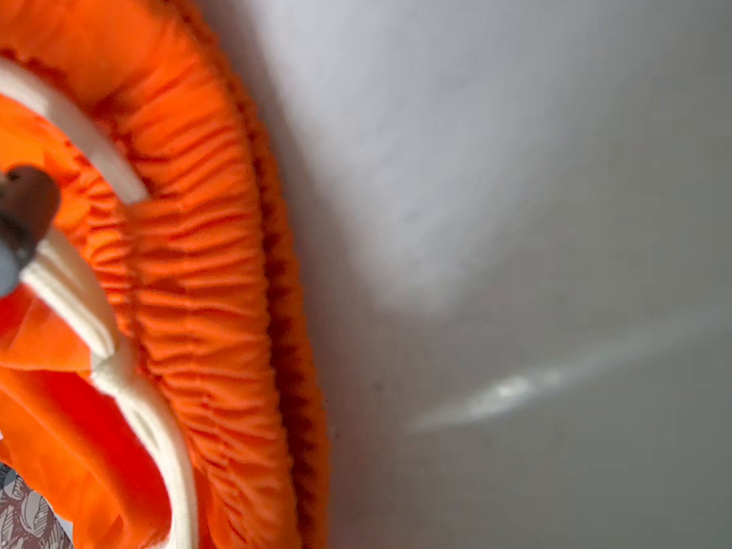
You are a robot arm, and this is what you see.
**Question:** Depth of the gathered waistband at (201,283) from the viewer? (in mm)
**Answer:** 61 mm

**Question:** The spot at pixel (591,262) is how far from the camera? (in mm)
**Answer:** 47 mm

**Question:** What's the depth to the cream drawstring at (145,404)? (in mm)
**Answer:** 67 mm

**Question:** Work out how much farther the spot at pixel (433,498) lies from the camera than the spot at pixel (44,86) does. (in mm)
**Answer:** 21 mm

